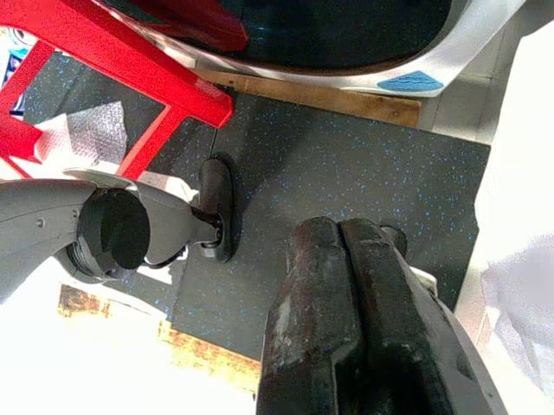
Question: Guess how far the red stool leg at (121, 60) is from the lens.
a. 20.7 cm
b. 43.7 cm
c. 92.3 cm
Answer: b

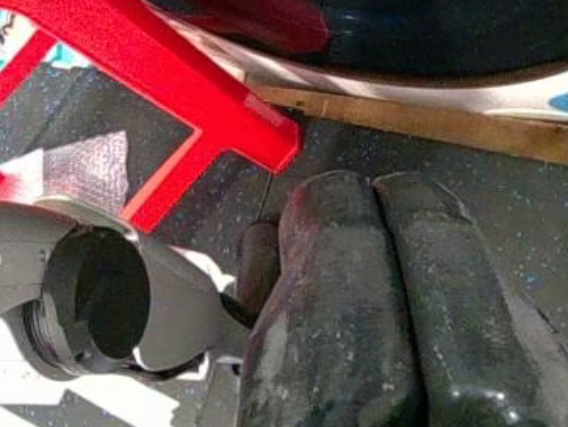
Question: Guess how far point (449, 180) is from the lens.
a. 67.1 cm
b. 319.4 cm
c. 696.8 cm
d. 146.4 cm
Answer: a

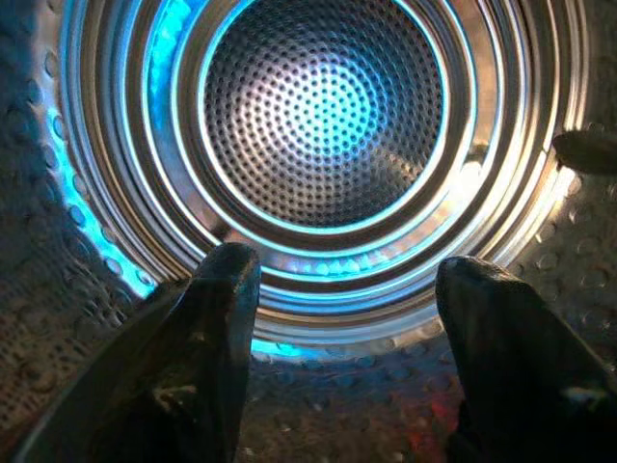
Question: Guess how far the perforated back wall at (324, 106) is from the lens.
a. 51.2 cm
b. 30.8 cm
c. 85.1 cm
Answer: a

